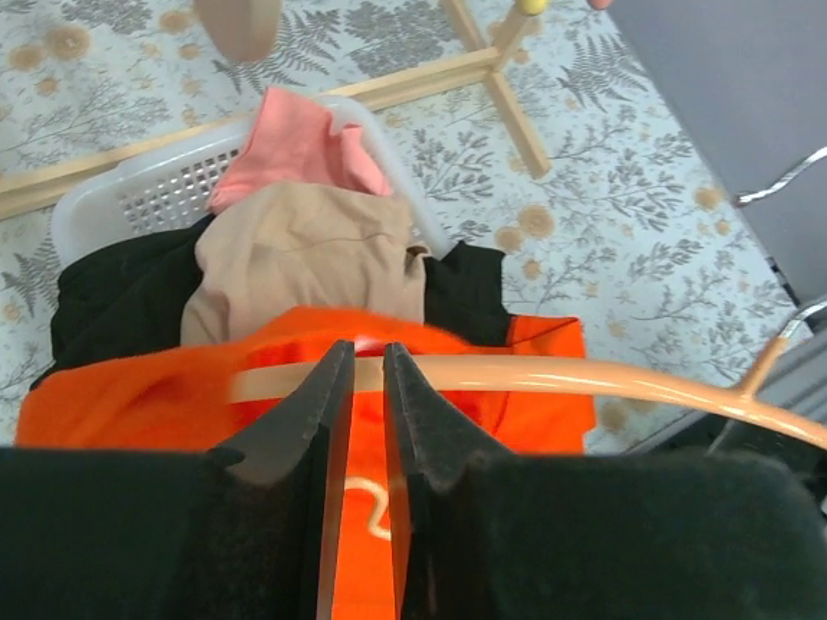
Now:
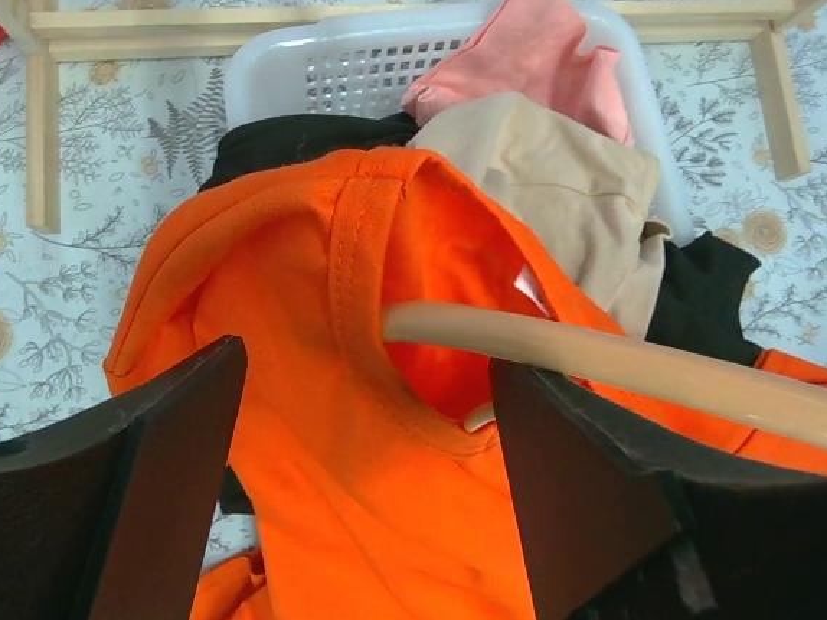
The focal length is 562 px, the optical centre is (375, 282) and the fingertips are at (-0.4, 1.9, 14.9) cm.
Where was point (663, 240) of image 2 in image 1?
[422, 258]
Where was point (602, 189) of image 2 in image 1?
[368, 233]
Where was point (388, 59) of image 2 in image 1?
[185, 177]
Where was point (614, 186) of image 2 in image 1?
[375, 229]
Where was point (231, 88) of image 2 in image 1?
[57, 236]
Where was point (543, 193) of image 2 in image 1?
[326, 248]
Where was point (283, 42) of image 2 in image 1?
[90, 190]
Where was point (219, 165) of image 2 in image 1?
[62, 298]
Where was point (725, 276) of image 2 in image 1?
[473, 273]
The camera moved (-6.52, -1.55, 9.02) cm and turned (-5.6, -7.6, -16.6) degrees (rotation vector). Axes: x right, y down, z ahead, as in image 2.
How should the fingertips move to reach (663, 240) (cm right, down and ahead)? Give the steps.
Same point in image 1: (422, 258)
Lens distortion: small
Without the rotation = (422, 258) rotated by (5.6, 7.6, 16.6) degrees = (511, 228)
Shift in x = 511 - 663 = -152 px
Pixels from centre = 511 - 375 = 136 px
Depth = (focal length × move right - pixels from centre × move ahead) / shift = (562 × (-6.52) - 136 × 9.02) / (-152) = (-3664.24 - 1226.72) / (-152) = -4890.96 / (-152) = 32.2 cm
Right of the camera ≈ 16.7 cm
Down from the camera ≈ -2.5 cm
From the fingertips = (right, down, depth) - fingertips = (16.7, -2.5, 32.2) - (-0.4, 1.9, 14.9) = (17.1, -4.4, 17.3) cm
Between the fingers? no
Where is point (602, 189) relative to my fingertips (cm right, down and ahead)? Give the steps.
Same point in image 1: (368, 233)
Lens distortion: small
Without the rotation = (368, 233) rotated by (5.6, 7.6, 16.6) degrees = (465, 188)
Shift in x = 465 - 602 = -137 px
Pixels from centre = 465 - 375 = 90 px
Depth = (focal length × move right - pixels from centre × move ahead) / shift = (562 × (-6.52) - 90 × 9.02) / (-137) = (-3664.24 - 811.8) / (-137) = -4476.04 / (-137) = 32.7 cm
Right of the camera ≈ 13.3 cm
Down from the camera ≈ -5.5 cm
From the fingertips = (right, down, depth) - fingertips = (13.3, -5.5, 32.7) - (-0.4, 1.9, 14.9) = (13.7, -7.4, 17.8) cm
Between the fingers? no
